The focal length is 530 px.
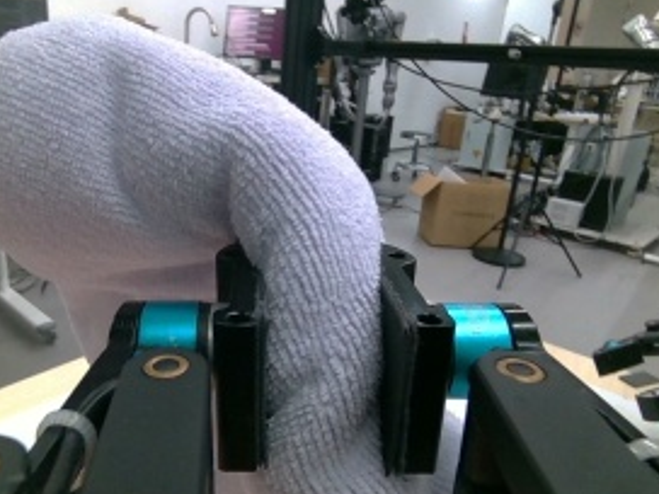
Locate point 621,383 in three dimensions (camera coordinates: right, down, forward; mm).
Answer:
(329, 157, 642)

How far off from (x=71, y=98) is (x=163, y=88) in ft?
0.05

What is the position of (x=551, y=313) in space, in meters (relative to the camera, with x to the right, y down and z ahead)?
(0.923, 0.283, 2.352)

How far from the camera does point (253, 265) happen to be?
9.0cm

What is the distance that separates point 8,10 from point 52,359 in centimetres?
112.2

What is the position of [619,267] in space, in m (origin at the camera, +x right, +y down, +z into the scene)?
(1.537, 0.113, 3.041)

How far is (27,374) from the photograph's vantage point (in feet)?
4.88

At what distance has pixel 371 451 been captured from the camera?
0.277 ft

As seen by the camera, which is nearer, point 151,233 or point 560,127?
point 151,233

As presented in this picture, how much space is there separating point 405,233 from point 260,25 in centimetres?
187.4

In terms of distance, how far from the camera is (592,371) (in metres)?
0.65

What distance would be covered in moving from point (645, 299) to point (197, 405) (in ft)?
9.78

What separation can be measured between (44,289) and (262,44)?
2537mm

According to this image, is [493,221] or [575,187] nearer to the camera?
[493,221]

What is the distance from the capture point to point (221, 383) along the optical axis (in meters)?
0.08

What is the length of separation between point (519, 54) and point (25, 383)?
1125 mm

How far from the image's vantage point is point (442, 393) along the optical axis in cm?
8.0

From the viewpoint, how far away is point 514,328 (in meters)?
0.09

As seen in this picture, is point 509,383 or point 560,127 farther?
point 560,127

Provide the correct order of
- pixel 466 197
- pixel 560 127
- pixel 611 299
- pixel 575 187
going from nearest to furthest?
pixel 611 299, pixel 466 197, pixel 575 187, pixel 560 127

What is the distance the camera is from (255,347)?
75mm

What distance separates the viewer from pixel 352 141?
397.6cm

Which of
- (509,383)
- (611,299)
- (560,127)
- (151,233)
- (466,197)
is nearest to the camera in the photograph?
(509,383)
